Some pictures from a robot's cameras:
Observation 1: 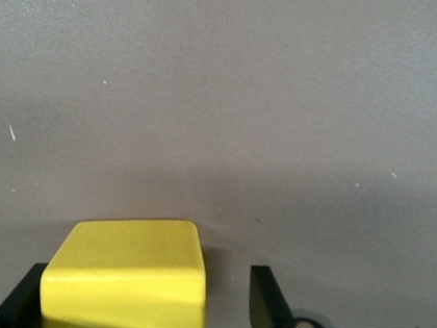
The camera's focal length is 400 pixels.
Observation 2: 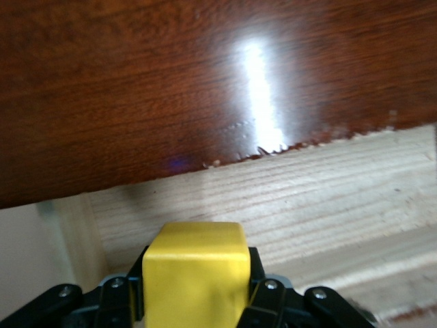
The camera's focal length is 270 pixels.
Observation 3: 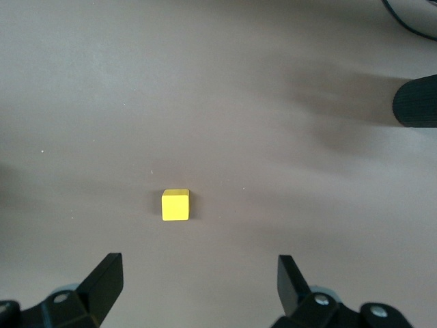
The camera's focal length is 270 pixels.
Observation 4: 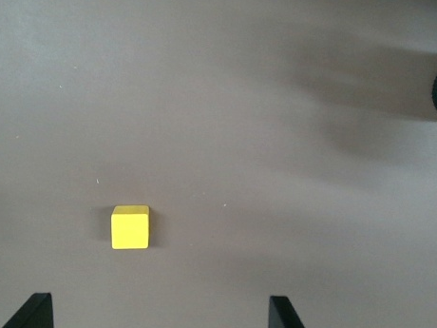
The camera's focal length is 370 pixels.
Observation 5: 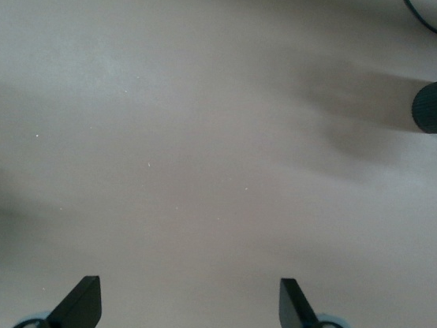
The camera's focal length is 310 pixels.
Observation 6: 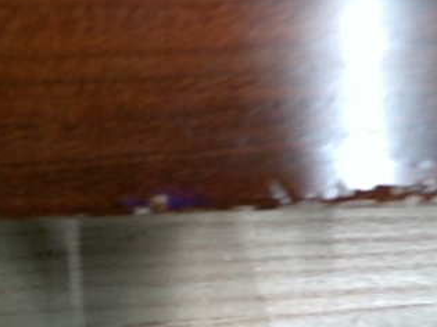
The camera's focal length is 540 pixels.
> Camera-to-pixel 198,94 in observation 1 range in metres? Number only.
0.160
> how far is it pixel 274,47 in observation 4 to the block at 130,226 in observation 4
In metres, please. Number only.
0.322
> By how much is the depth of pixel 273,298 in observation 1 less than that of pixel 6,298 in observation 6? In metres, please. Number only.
0.046
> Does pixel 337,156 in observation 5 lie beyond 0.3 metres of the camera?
yes
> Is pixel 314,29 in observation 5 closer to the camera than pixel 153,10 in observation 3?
no
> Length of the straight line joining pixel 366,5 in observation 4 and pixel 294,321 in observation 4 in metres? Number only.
0.529
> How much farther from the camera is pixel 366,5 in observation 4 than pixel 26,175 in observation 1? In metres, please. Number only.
0.377
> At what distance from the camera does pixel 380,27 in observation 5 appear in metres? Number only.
0.571
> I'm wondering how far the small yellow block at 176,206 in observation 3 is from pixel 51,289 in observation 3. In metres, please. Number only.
0.356
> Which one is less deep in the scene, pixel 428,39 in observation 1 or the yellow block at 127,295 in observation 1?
yellow block at 127,295 in observation 1
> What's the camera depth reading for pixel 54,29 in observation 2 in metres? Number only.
0.109
